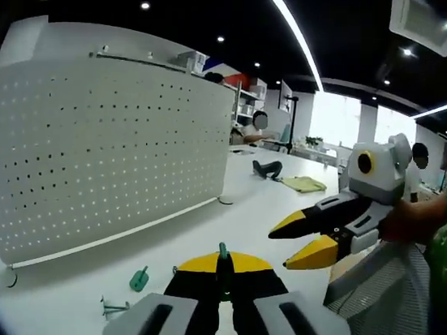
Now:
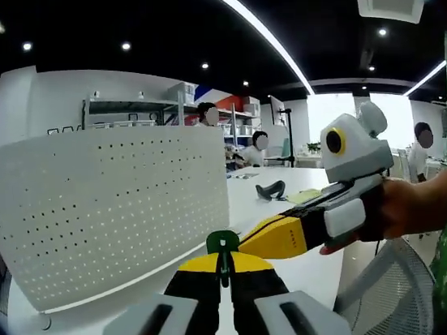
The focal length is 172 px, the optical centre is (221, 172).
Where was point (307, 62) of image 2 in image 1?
[324, 58]
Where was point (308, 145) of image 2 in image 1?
[307, 138]
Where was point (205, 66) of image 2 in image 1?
[221, 39]
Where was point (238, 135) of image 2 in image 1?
[239, 112]
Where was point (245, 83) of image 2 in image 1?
[257, 64]
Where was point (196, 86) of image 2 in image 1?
[207, 57]
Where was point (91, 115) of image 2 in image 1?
hidden
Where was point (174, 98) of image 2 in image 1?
[183, 64]
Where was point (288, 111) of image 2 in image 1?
[295, 99]
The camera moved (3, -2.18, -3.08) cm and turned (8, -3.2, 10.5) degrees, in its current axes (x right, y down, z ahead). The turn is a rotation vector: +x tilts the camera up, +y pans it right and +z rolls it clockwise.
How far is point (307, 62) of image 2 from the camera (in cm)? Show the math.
Same point in image 1: (324, 58)
Lens distortion: too large to triangulate
Depth by eye ≈ 323.2 cm
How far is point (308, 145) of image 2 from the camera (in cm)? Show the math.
Same point in image 1: (307, 138)
Lens distortion: too large to triangulate
Depth by eye ≈ 367.8 cm
